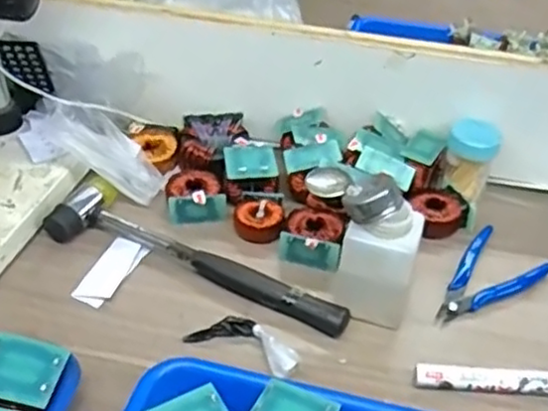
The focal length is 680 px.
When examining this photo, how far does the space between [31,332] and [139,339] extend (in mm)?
80

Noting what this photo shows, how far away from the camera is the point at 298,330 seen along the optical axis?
0.523 m

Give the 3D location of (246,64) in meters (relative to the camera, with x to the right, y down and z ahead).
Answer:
(-0.027, -0.140, 0.667)

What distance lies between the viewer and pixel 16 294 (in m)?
0.539

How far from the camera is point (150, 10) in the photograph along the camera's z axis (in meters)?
0.658

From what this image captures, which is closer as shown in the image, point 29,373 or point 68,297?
point 29,373

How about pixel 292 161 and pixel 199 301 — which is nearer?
pixel 199 301

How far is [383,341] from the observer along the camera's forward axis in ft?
1.705

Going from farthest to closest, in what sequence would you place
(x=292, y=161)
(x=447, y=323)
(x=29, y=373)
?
1. (x=292, y=161)
2. (x=447, y=323)
3. (x=29, y=373)

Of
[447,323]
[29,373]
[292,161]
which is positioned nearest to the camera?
[29,373]

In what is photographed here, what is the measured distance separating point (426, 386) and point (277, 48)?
34.3 centimetres

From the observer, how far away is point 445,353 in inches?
20.14

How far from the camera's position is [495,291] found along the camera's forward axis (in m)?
0.545

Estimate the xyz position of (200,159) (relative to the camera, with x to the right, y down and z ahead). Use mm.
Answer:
(-70, -44, 640)

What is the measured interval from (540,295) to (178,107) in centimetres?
39.1

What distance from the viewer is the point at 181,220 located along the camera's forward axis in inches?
23.99

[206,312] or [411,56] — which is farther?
[411,56]

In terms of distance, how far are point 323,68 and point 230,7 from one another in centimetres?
16.9

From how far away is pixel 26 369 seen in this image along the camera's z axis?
1.386 ft

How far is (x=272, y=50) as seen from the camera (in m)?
0.651

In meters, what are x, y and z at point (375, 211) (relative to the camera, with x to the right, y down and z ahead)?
(0.072, 0.005, 0.476)

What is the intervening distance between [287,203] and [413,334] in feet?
0.574

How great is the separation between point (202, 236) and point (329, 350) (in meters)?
0.163
